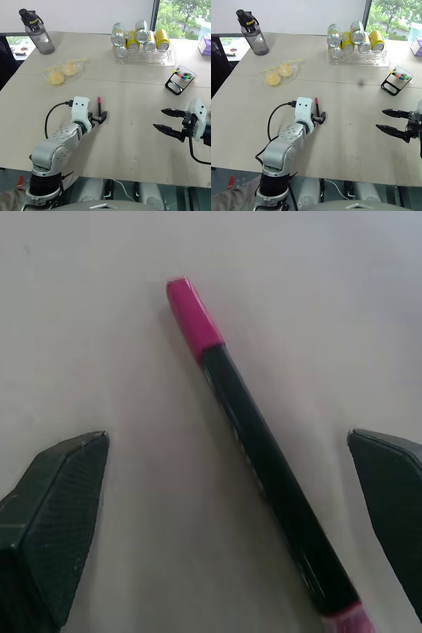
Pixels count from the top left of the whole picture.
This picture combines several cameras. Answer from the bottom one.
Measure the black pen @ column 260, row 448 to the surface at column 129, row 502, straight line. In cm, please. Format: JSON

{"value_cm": 3.9}

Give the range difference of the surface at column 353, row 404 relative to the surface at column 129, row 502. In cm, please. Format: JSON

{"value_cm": 2.1}

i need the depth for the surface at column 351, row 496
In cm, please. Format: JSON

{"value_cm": 10.3}

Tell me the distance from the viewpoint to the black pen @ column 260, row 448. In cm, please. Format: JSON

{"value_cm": 9.7}

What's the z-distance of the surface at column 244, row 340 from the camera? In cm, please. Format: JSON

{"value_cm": 12.2}

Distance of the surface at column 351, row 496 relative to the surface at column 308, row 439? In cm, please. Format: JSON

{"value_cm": 2.1}

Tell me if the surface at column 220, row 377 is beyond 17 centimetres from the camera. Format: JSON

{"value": false}

